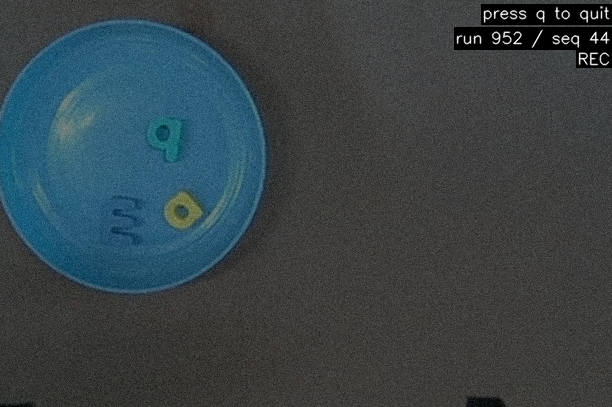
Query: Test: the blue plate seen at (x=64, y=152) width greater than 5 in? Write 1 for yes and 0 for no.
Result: 1
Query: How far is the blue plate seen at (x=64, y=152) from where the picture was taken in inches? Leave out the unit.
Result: 21.3
